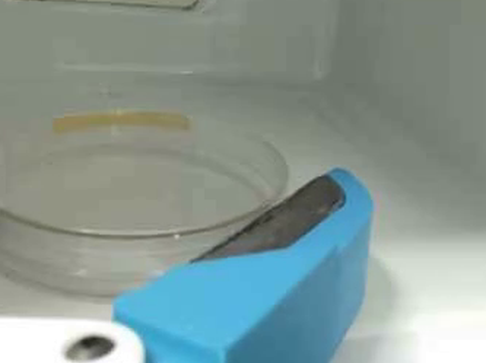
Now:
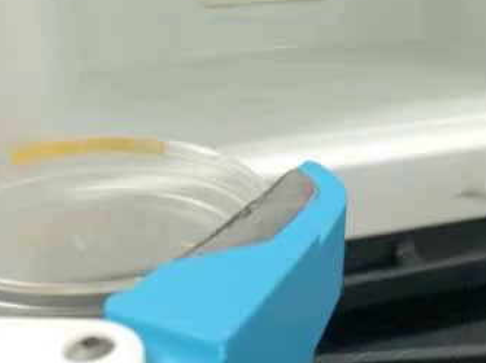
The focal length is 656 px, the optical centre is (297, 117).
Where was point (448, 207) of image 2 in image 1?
out of view
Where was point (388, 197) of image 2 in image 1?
out of view
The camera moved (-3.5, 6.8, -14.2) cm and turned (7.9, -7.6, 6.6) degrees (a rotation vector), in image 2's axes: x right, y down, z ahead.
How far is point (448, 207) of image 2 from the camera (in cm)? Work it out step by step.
Match in image 1: out of view, so can't triangulate
Depth ≈ 26.3 cm
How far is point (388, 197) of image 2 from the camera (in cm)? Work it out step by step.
Match in image 1: out of view, so can't triangulate
Depth ≈ 25.7 cm
